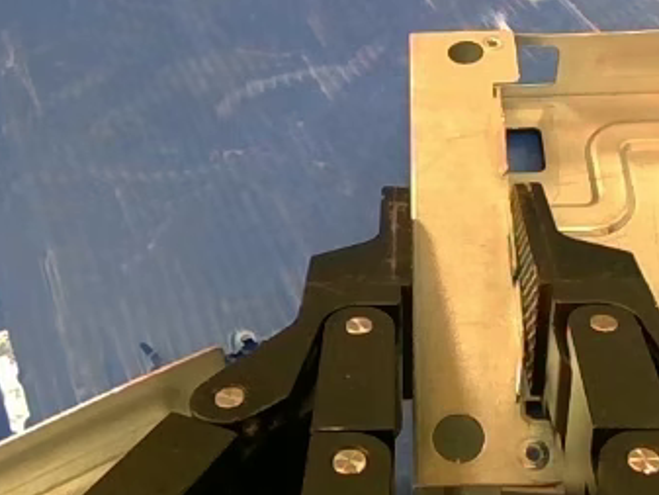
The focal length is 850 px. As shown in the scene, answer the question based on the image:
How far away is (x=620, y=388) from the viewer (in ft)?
0.336

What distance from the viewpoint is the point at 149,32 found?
244 millimetres

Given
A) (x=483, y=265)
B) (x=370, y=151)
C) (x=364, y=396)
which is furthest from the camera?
(x=370, y=151)

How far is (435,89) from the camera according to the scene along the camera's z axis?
0.182m

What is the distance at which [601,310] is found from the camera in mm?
121

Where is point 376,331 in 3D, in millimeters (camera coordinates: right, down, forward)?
(7, 12, 120)

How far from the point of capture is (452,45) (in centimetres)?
18.9

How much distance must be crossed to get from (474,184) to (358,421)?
0.252 feet

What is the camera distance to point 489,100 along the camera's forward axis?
17.8 cm

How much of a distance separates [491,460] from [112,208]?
11.2 cm

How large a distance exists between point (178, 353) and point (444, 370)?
2.39 inches

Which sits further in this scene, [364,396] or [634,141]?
[634,141]

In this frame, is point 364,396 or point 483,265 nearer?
point 364,396

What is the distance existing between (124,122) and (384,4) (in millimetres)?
82

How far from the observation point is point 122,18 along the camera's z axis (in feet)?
0.815

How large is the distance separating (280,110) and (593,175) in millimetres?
80

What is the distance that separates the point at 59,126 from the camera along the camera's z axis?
22.2 cm

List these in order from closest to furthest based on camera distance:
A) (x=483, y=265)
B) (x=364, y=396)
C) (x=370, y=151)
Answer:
1. (x=364, y=396)
2. (x=483, y=265)
3. (x=370, y=151)

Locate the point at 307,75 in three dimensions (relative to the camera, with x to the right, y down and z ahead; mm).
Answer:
(-5, -46, 228)

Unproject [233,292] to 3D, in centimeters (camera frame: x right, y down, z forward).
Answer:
(-2.0, 0.9, 18.6)

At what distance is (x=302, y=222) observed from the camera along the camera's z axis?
0.196m

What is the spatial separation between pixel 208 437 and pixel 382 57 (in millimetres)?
151
